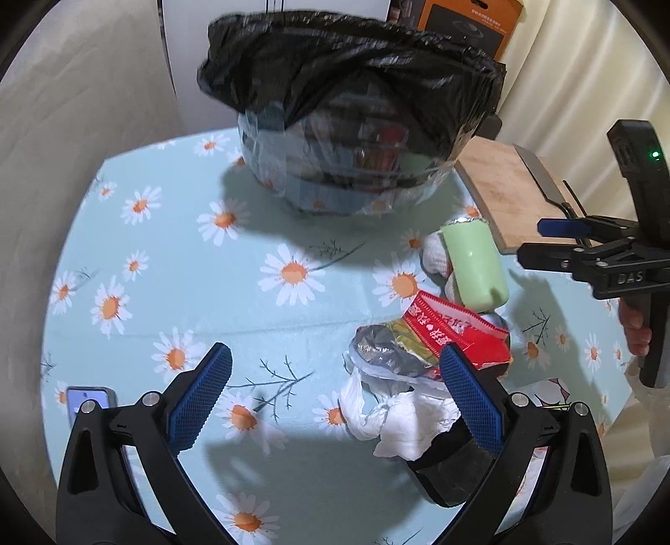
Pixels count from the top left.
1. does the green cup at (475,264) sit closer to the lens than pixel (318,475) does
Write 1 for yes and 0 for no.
0
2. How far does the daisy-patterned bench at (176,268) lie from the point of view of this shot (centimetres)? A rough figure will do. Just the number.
22
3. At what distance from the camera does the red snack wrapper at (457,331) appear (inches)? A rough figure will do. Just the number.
7
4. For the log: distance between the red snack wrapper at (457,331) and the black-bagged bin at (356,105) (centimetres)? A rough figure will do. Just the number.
18
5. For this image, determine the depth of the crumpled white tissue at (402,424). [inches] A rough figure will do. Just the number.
5
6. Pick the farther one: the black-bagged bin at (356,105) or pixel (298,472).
pixel (298,472)
